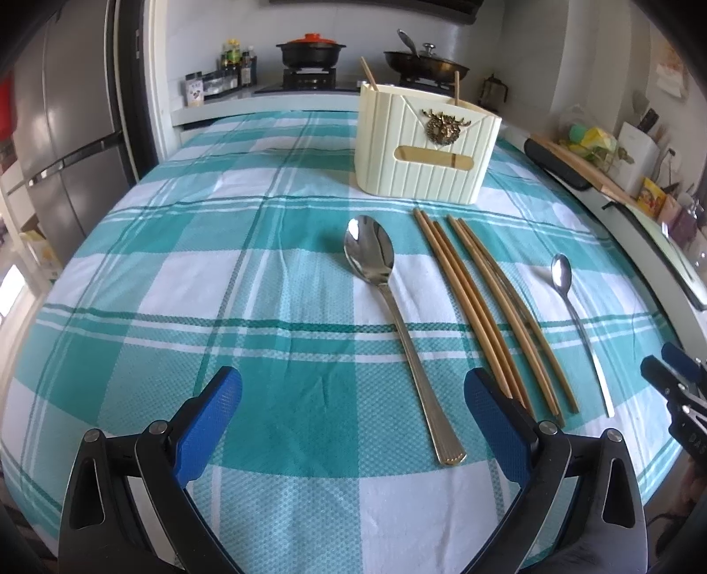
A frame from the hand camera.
**distance camera point (397, 394)
a: 0.079 m
b: 0.151 m**
b: 0.151 m

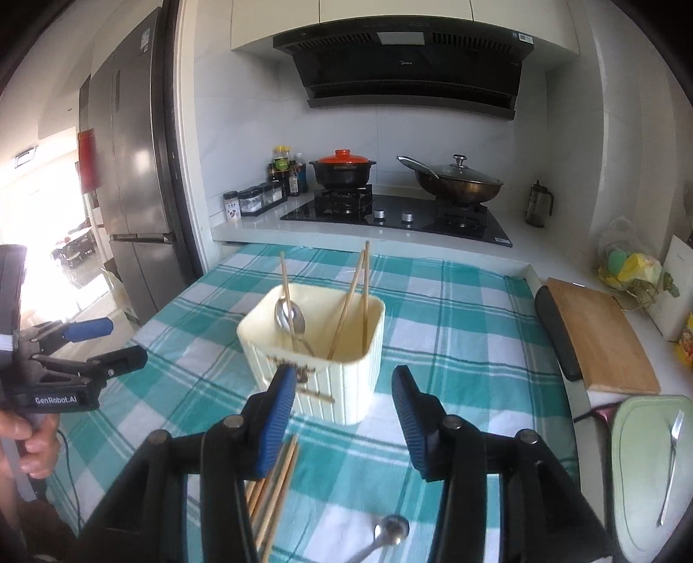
**distance camera point (446, 214)
a: 2.582 m
b: 1.189 m
c: 1.752 m
d: 0.807 m**
d: 0.807 m

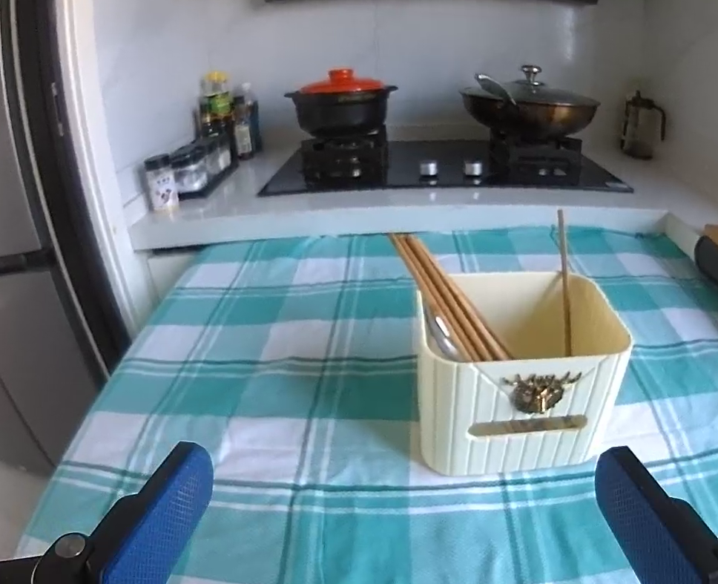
**distance camera point (413, 349)
a: 0.236 m
b: 0.510 m**
b: 0.510 m

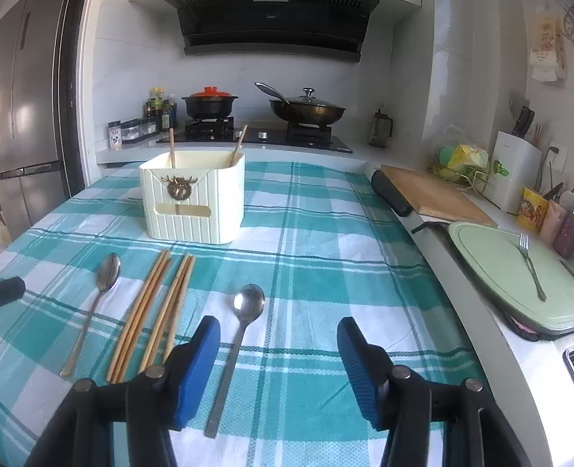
**distance camera point (350, 121)
a: 0.697 m
b: 1.270 m**
b: 1.270 m

